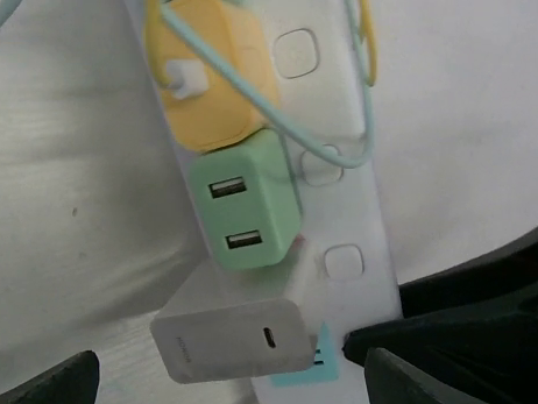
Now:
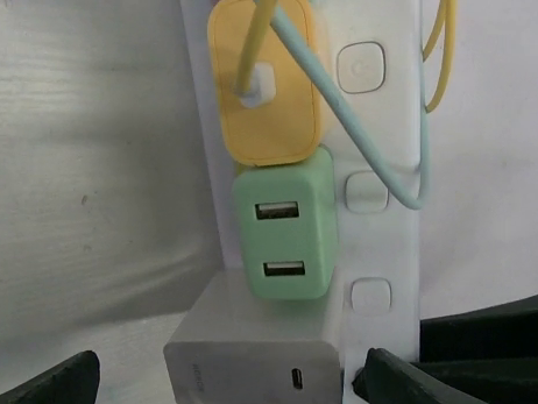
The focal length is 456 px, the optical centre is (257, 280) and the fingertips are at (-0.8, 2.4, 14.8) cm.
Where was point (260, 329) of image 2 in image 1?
[231, 298]
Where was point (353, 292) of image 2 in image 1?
[326, 261]
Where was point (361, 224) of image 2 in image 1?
[322, 195]
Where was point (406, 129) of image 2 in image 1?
[346, 103]
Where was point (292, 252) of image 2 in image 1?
[248, 222]
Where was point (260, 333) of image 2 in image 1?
[230, 301]
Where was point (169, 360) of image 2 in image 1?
[157, 337]
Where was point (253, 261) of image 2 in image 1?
[216, 237]
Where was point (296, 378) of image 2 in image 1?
[269, 337]
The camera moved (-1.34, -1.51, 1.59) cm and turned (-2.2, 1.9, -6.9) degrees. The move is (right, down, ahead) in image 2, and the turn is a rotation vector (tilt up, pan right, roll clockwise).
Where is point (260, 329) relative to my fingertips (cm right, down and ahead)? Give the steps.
Same point in image 1: (231, 298)
Lens distortion: small
With the camera's turn undone = (231, 298) rotated by (2.2, -1.9, 6.9) degrees = (215, 276)
Parallax in y = 276 − 329 = -53 px
Pixels from centre = 276 − 280 = -4 px
Depth = (focal length × move down − pixels from centre × move ahead) / parallax = (456 × (-1.51) − (-4) × 1.59) / (-53) = (-688.56 − (-6.36)) / (-53) = -682.2 / (-53) = 12.9 cm
Right of the camera = (x − centre x) × depth / focal length = (260 − 257) × 12.9 / 456 = 0.1 cm
Down from the camera = (y − centre y) × depth / focal length = (329 − 280) × 12.9 / 456 = 1.4 cm
From the fingertips = (right, down, depth) − fingertips = (0.1, 1.4, 12.9) − (-0.8, 2.4, 14.8) = (0.9, -1.0, -1.9) cm
Is that point where the fingertips would close? no
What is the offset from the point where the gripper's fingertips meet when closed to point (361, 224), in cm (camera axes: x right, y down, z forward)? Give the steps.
Same point in image 1: (322, 195)
Lens distortion: small
With the camera's turn undone = (322, 195) rotated by (2.2, -1.9, 6.9) degrees = (318, 185)
Parallax in x = 318 − 361 = -43 px
Pixels from centre = 318 − 257 = 61 px
Depth = (focal length × move right − pixels from centre × move ahead) / parallax = (456 × (-1.34) − 61 × 1.59) / (-43) = (-611.04 − 96.99) / (-43) = -708.03 / (-43) = 16.5 cm
Right of the camera = (x − centre x) × depth / focal length = (361 − 257) × 16.5 / 456 = 3.8 cm
Down from the camera = (y − centre y) × depth / focal length = (224 − 280) × 16.5 / 456 = -2.0 cm
From the fingertips = (right, down, depth) − fingertips = (3.8, -2.0, 16.5) − (-0.8, 2.4, 14.8) = (4.6, -4.4, 1.7) cm
Is that point where the fingertips would close? no
